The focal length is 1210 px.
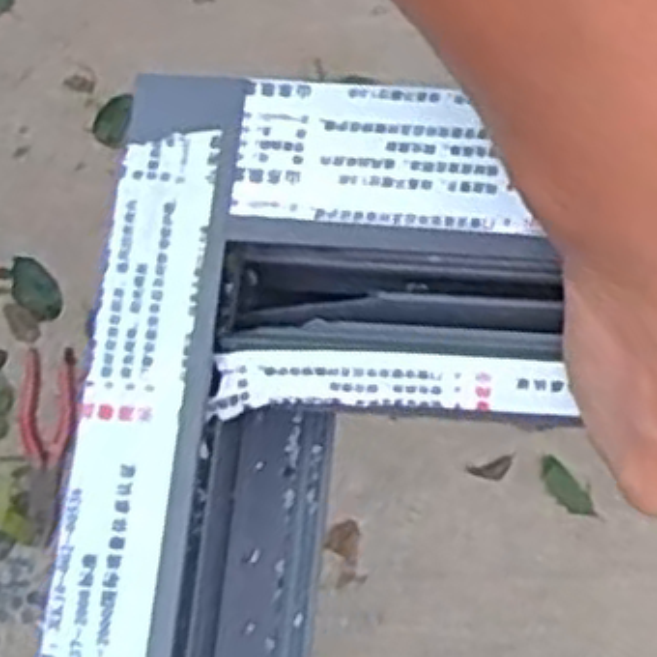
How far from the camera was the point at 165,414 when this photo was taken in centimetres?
29.5

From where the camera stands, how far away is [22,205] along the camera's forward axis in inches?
52.87

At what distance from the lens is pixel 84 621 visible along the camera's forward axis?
0.941 ft

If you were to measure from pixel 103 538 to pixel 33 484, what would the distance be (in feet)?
3.30

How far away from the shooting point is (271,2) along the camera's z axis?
1.37m

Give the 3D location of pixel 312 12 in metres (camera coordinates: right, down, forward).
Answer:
(-0.018, -0.357, 1.359)

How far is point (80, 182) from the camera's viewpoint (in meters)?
1.35

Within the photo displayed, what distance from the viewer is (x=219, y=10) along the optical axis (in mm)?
1368

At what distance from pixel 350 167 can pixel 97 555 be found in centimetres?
11.0

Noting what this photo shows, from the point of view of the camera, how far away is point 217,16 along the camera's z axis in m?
1.37

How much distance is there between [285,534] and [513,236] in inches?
4.44

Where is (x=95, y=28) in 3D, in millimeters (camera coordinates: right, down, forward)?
(-262, -341, 1388)

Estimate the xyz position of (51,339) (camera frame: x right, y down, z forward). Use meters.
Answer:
(-0.280, 0.009, 1.277)

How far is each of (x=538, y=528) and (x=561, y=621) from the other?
3.50 inches

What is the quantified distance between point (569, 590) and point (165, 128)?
3.033 ft

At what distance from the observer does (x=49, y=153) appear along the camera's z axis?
4.446 ft

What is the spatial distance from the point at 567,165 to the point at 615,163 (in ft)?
0.04

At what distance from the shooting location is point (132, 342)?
0.30m
